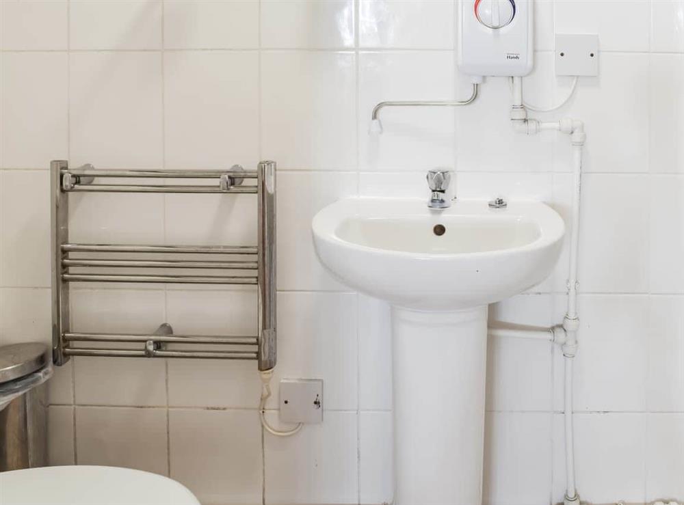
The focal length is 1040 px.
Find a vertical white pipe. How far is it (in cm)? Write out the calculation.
Location: (574, 232)
Edge pixels: (572, 318), (579, 145)
Size in the image = √((579 − 572)² + (318 − 145)²) = 173 px
True size ≈ 35.4 cm
Depth = focal length × true size ÷ size in the image = 1040 × 35.4 ÷ 173 = 212.8 cm
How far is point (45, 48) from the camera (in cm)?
214.1
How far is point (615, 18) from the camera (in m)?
2.10
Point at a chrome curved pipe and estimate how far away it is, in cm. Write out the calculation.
Location: (425, 102)
Edge pixels: (373, 109), (476, 96)
Size in the image = √((476 − 373)² + (109 − 96)²) = 104 px
True size ≈ 21.0 cm
Depth = focal length × true size ÷ size in the image = 1040 × 21.0 ÷ 104 = 210.0 cm
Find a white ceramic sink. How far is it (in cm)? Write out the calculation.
Location: (431, 257)
Edge pixels: (317, 247), (559, 253)
Size in the image = √((559 − 317)² + (253 − 247)²) = 242 px
True size ≈ 42.9 cm
Depth = focal length × true size ÷ size in the image = 1040 × 42.9 ÷ 242 = 184.4 cm
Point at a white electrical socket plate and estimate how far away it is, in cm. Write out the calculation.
Location: (301, 400)
Edge pixels: (296, 378), (307, 424)
Size in the image = √((307 − 296)² + (424 − 378)²) = 47 px
True size ≈ 9.8 cm
Depth = focal length × true size ÷ size in the image = 1040 × 9.8 ÷ 47 = 216.9 cm
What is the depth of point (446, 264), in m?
1.75
